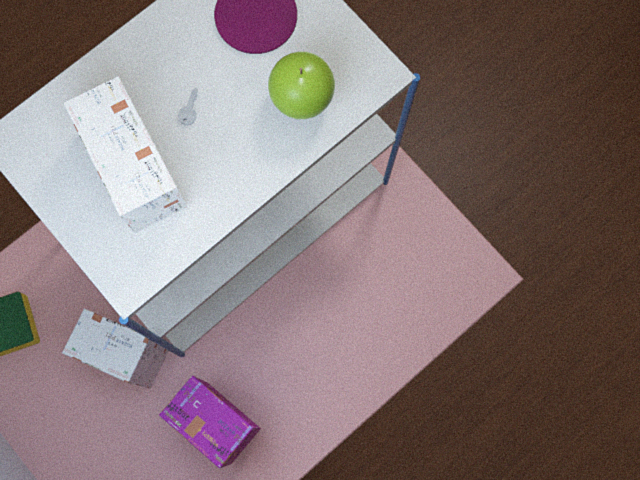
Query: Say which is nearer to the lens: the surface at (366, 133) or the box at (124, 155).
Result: box at (124, 155)
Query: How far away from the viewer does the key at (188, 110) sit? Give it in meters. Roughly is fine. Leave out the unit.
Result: 0.9
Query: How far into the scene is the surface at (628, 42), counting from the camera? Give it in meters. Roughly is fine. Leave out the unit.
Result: 2.3
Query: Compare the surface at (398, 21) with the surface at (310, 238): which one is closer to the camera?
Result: surface at (310, 238)
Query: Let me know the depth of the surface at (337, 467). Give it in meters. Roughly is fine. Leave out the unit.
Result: 2.0
